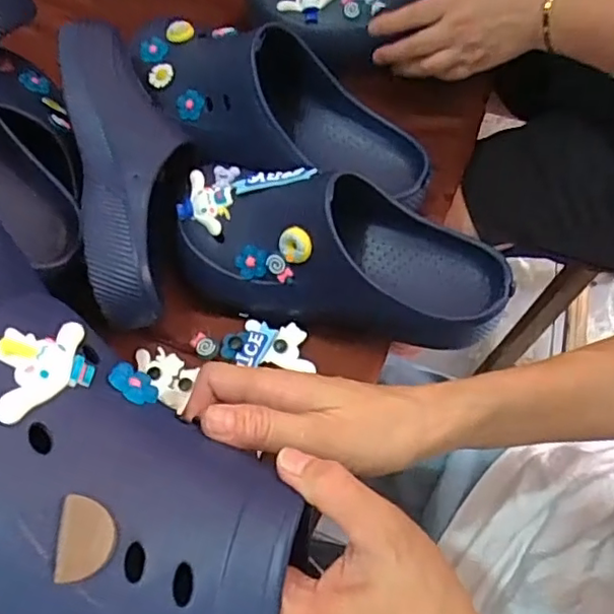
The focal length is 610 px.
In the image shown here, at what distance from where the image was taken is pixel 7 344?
9.82 inches

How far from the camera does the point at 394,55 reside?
1.889 ft

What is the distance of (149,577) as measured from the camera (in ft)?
0.76

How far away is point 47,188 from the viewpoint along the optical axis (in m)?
0.45

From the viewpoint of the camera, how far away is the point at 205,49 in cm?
54.6

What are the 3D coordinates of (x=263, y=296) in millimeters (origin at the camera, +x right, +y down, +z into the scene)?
(-33, -8, 458)

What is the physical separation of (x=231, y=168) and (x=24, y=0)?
0.806 feet

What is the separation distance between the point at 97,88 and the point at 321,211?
0.671 feet

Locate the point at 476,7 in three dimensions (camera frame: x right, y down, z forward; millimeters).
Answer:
(144, -254, 522)

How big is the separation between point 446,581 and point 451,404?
0.281 ft

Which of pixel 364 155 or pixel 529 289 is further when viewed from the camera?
pixel 529 289

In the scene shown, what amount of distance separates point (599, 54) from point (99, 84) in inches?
15.27

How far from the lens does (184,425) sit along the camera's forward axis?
287 mm

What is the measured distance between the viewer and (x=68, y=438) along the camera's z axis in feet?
0.82

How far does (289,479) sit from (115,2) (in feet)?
2.14

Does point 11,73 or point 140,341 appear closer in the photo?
point 140,341

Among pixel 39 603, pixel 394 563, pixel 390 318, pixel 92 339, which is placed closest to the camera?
pixel 39 603

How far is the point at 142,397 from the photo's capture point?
0.935 feet

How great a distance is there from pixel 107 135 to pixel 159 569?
0.33 metres

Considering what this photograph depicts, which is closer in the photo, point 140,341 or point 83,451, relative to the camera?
point 83,451

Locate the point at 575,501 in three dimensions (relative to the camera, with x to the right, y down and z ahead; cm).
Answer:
(20.9, 15.1, 47.8)

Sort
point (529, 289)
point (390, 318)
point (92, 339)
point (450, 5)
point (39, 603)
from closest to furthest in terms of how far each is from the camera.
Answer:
1. point (39, 603)
2. point (92, 339)
3. point (390, 318)
4. point (450, 5)
5. point (529, 289)

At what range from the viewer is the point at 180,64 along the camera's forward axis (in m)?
0.55
